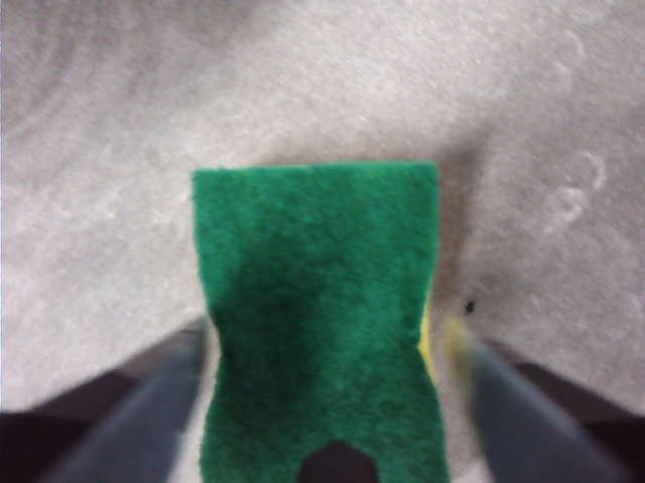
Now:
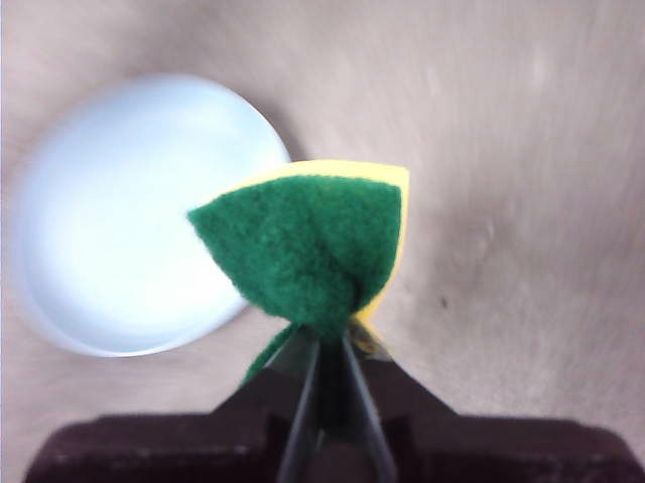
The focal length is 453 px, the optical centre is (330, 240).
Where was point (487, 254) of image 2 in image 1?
[603, 228]
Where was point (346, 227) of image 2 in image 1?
moved
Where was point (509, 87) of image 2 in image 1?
out of view
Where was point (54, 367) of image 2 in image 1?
out of view
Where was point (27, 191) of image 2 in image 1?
out of view
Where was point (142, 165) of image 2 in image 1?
out of view
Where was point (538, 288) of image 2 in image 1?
out of view
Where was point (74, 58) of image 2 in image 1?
out of view
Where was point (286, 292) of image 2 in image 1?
moved
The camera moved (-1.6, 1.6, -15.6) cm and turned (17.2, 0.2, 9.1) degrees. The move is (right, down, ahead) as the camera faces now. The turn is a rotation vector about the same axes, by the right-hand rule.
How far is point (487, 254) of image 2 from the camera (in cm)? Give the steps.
Same point in image 1: (603, 228)
Lens distortion: small
Corrected for the turn = (603, 228) rotated by (-17.2, -0.2, -9.1) degrees = (613, 321)
Disparity in x = 613 − 487 = 126 px
Pixels from centre = 613 − 330 = 283 px
Depth = (focal length × move right − pixels from centre × move ahead) ÷ disparity = (453 × (-1.6) − 283 × (-15.6)) ÷ 126 = (-724.8 − (-4414.8)) ÷ 126 = 3690 ÷ 126 = 29.3 cm
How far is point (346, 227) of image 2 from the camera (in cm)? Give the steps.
Same point in image 1: it moved, so can't triangulate
Depth ≈ 12.9 cm
